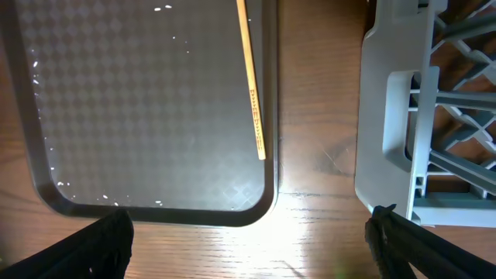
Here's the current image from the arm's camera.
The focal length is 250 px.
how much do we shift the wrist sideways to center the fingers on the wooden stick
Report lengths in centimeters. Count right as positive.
0.2
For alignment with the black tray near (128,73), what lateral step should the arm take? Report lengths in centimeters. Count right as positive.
-12.9
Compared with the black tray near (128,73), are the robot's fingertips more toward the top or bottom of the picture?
bottom
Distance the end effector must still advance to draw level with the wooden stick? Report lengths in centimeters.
18.5
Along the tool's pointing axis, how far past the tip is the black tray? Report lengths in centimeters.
20.3
